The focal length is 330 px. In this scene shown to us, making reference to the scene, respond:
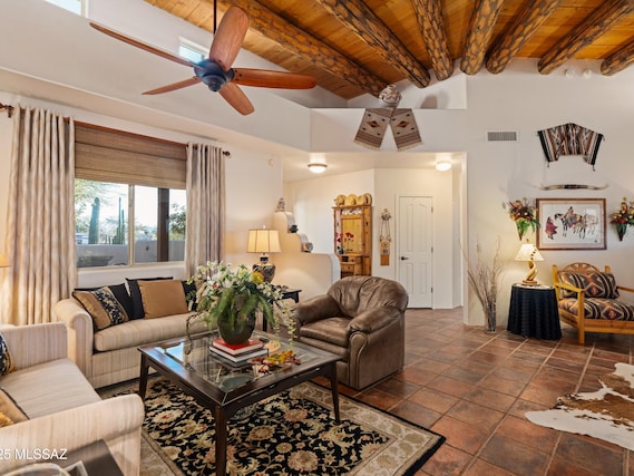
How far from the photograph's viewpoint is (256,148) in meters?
4.99

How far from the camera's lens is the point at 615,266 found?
187 inches

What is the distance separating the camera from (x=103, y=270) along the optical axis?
373cm

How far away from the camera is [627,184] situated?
476cm

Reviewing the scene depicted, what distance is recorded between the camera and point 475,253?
498 cm

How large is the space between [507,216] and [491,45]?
250cm

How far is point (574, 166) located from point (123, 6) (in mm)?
6338

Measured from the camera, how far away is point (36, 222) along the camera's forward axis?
3168 millimetres

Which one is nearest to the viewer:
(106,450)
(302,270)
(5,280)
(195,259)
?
(106,450)

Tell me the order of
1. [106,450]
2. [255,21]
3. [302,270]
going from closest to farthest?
[106,450] → [255,21] → [302,270]

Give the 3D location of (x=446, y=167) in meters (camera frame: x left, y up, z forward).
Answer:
(-2.27, 1.23, 5.69)

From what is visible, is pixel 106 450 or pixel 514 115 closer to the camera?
pixel 106 450

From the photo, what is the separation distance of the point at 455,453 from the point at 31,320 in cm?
371

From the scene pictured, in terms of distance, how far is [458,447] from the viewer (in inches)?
82.5

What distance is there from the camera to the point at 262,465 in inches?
76.3

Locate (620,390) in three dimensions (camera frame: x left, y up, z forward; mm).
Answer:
(-2626, -1321, 2772)

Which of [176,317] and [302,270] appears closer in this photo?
[176,317]

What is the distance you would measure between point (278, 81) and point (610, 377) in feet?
13.2

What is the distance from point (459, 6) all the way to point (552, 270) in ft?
12.4

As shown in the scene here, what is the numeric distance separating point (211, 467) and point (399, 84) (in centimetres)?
606

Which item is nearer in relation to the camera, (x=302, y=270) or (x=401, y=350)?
(x=401, y=350)

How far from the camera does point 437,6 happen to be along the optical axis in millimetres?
3387

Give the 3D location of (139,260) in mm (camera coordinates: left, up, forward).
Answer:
(2166, -273, 4102)
